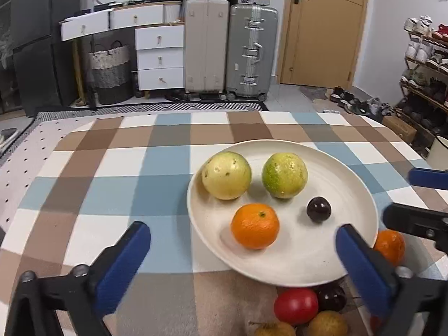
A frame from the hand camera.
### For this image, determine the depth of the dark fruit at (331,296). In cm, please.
15.3

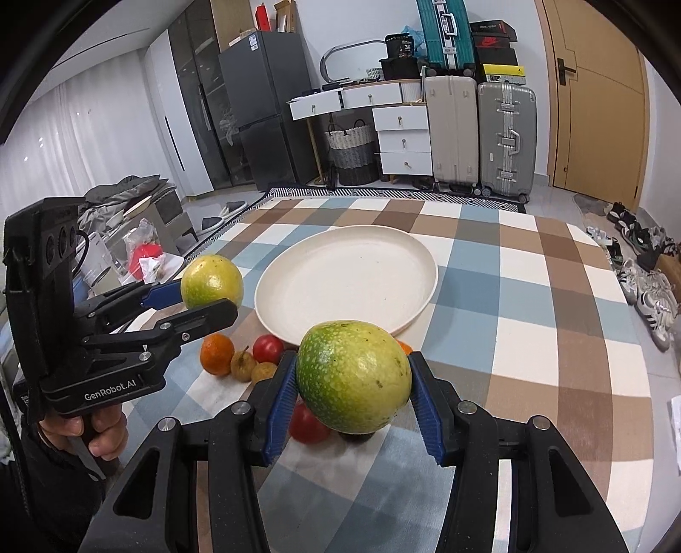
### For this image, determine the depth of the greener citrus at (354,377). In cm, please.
9.3

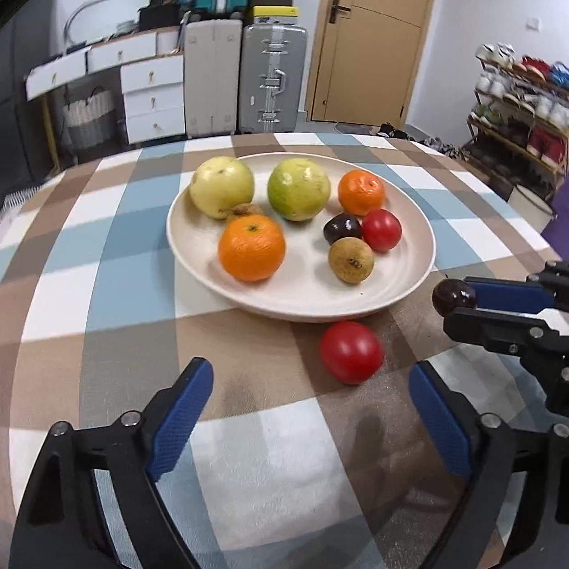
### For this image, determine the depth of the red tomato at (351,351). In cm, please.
14.4

